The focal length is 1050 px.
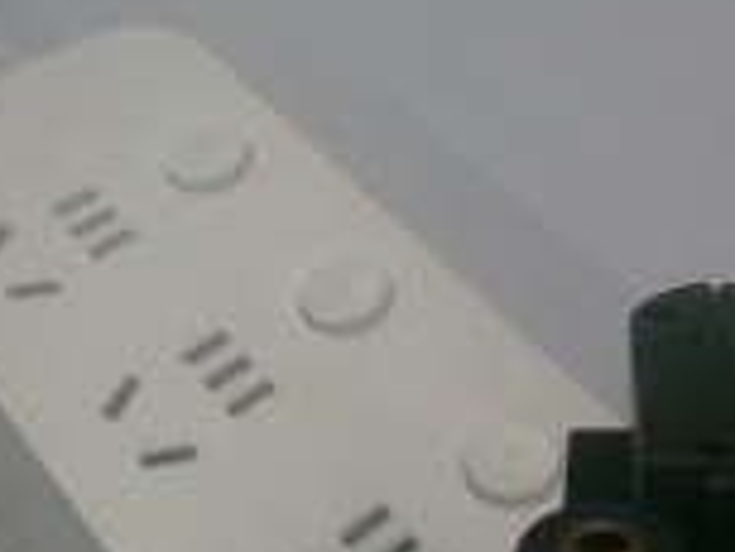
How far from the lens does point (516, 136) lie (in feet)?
0.795

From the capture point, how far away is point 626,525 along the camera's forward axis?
69mm

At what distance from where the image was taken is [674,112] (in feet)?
0.794

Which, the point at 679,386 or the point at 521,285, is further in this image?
the point at 521,285

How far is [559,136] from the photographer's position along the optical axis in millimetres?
241

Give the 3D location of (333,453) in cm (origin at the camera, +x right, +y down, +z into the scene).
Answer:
(-0.4, 2.6, 15.9)

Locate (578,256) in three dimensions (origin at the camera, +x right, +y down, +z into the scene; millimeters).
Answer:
(45, -4, 218)

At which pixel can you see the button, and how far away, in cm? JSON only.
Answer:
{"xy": [511, 463], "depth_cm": 15.2}

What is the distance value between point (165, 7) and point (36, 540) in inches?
5.74

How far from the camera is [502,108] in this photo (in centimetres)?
24.9

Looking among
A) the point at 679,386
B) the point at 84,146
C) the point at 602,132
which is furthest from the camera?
the point at 602,132

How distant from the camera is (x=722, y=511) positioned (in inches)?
2.70

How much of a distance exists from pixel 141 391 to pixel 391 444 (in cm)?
4.0

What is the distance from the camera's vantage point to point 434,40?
0.266m

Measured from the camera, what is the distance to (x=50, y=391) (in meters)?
0.173

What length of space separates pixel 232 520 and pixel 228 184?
2.61 inches

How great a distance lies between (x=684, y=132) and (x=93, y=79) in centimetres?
12.7

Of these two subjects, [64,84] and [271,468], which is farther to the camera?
[64,84]
